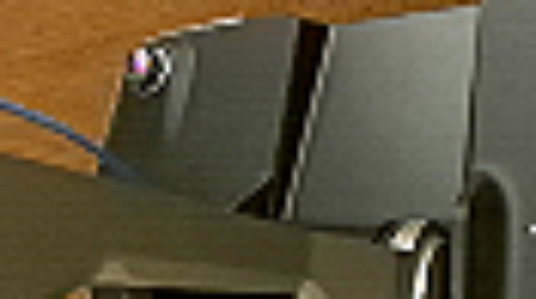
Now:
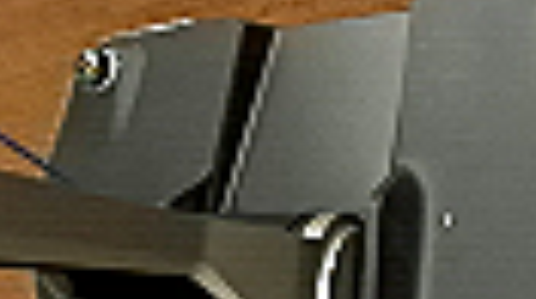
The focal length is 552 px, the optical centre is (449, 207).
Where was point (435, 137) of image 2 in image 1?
[516, 140]
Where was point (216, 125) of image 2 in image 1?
[276, 127]
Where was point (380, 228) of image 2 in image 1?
[469, 239]
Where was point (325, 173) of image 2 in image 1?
[393, 178]
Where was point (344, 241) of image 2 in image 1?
[435, 252]
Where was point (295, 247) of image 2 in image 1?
[390, 260]
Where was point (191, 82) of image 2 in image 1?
[247, 83]
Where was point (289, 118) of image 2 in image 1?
[349, 120]
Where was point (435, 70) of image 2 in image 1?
[512, 68]
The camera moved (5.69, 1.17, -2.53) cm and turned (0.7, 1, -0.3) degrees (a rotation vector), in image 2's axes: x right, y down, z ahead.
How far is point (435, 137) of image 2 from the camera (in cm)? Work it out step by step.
Same point in image 1: (516, 140)
Lens distortion: small
Without the rotation = (516, 140) rotated by (-0.7, -1, 0.3) degrees = (506, 147)
Shift in x = 506 − 435 = 71 px
Pixels from centre = 506 − 449 = 57 px
Depth = (focal length × move right − pixels from centre × move ahead) ÷ shift = (552 × 5.69 − 57 × (-2.53)) ÷ 71 = (3140.88 − (-144.21)) ÷ 71 = 3285.09 ÷ 71 = 46.3 cm
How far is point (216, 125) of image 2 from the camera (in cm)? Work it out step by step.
Same point in image 1: (276, 127)
Lens distortion: small
Without the rotation = (276, 127) rotated by (-0.7, -1, 0.3) degrees = (266, 133)
Shift in x = 266 − 216 = 50 px
Pixels from centre = 266 − 449 = -183 px
Depth = (focal length × move right − pixels from centre × move ahead) ÷ shift = (552 × 5.69 − (-183) × (-2.53)) ÷ 50 = (3140.88 − 462.99) ÷ 50 = 2677.89 ÷ 50 = 53.6 cm
